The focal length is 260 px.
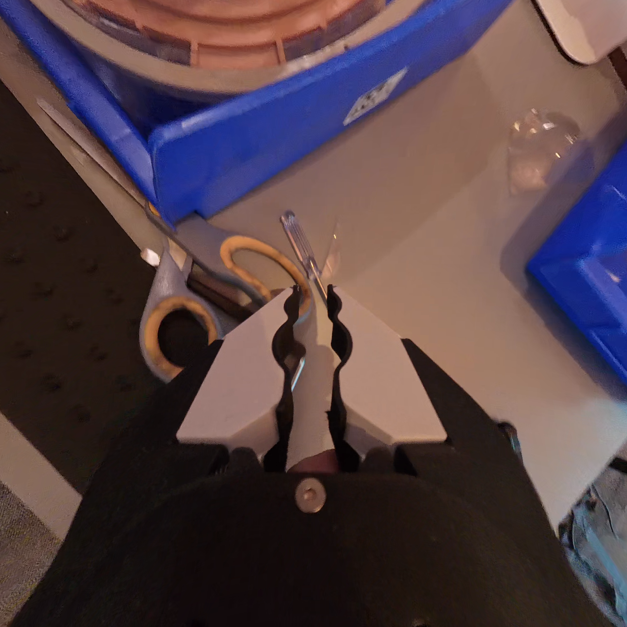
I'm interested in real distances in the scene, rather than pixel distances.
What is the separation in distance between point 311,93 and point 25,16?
136mm

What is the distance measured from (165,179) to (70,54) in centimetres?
8.8

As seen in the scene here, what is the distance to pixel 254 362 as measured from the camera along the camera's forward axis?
84 millimetres

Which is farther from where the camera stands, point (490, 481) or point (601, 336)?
point (601, 336)

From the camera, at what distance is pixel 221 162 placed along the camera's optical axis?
115mm

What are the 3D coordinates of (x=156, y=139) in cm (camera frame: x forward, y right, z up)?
(7.9, -4.7, 5.3)

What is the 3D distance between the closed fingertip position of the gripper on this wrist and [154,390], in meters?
0.109

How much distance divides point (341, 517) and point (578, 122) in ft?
1.223

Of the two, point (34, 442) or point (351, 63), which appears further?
point (34, 442)

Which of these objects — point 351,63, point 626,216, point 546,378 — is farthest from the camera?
point 546,378

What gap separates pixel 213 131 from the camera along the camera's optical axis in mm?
88

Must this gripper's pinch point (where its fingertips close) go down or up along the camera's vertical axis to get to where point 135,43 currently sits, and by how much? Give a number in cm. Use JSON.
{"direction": "up", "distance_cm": 9.6}

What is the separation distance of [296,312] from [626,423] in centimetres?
34.0

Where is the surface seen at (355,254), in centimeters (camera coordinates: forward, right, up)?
(19.8, 3.1, 4.4)

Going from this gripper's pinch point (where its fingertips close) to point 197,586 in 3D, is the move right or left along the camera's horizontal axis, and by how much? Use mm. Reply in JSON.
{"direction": "left", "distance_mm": 18}

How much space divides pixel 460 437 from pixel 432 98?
0.852ft

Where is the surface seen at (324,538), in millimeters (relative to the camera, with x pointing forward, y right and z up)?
(44, 2, -38)

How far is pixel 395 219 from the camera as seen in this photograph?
0.205 meters

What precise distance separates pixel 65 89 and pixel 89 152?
39mm

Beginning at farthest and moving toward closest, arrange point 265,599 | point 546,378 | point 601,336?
point 546,378 → point 601,336 → point 265,599

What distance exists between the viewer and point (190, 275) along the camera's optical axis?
0.565 ft

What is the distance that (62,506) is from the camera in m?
0.158

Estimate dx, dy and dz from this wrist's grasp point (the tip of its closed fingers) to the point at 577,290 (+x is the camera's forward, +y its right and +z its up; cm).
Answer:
(3.6, 18.8, 0.1)

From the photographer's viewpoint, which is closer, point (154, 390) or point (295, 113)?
point (295, 113)

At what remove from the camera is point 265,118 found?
9.9cm

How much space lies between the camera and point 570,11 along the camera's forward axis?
0.778 ft

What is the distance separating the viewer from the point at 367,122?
20.1cm
